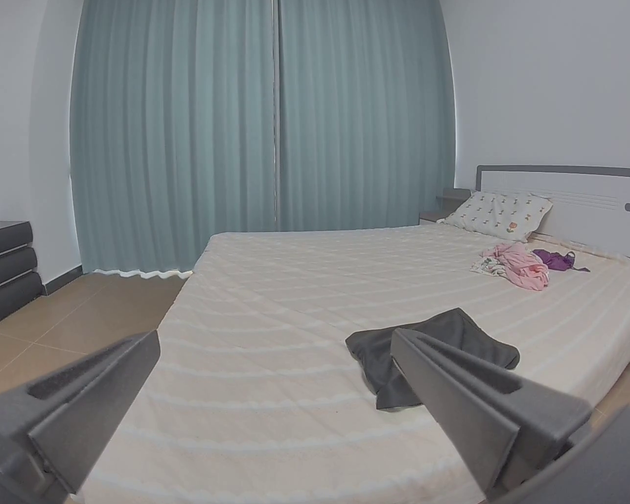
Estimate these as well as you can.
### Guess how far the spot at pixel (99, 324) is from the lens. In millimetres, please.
around 1086 mm

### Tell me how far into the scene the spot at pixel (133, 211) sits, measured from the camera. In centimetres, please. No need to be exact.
around 162 cm

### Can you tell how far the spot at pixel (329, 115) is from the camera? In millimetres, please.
around 1763 mm

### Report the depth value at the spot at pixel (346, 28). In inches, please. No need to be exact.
around 62 in

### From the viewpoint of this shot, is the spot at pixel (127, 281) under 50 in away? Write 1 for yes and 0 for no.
0

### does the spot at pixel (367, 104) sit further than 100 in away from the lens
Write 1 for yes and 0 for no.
0

